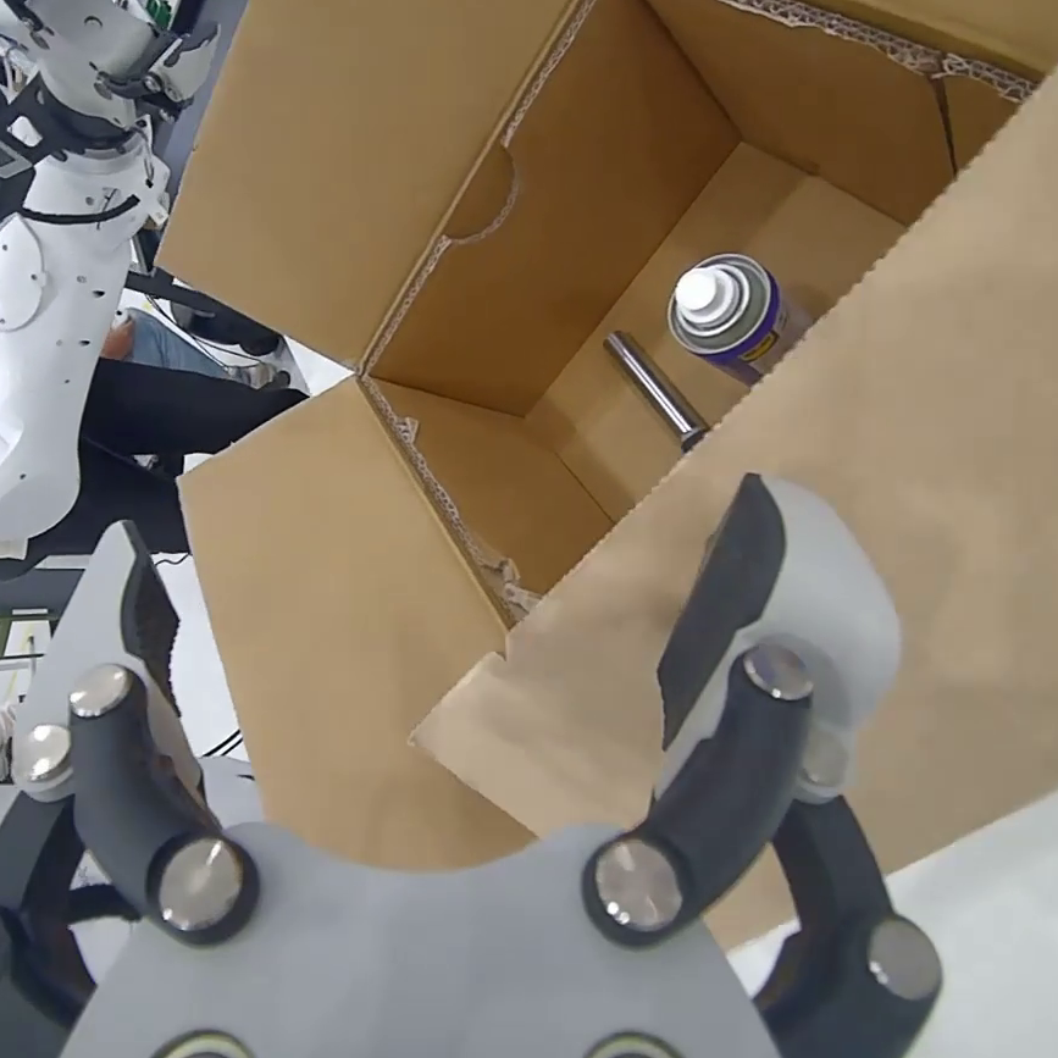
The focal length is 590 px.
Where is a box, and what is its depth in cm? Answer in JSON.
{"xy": [474, 132], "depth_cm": 28.4}
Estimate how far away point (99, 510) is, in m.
0.900
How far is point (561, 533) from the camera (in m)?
0.324
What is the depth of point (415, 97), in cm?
27.1
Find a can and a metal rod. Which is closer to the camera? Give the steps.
Can: pixel (729, 310), depth ~ 23.7 cm
Metal rod: pixel (675, 409), depth ~ 35.2 cm
Compare the depths: 23.7 < 35.2
Answer: can
